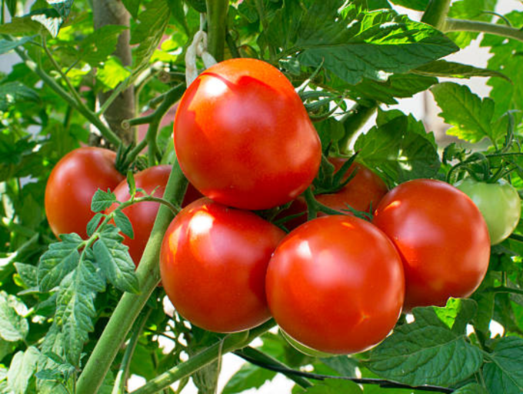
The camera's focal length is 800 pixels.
Input: How wide does the ripe red tomato at (246, 135) measure? Tell me briefly.
Output: Somewhere near 76 mm.
Input: In the real world, how long is the cluster of tomato at (272, 262)? Tell me briefly.
Output: About 212 mm, I think.
Input: From where this photo was taken, how far away is the green unripe tomato at (494, 205)? Tell me briefly.
Output: 475 mm.
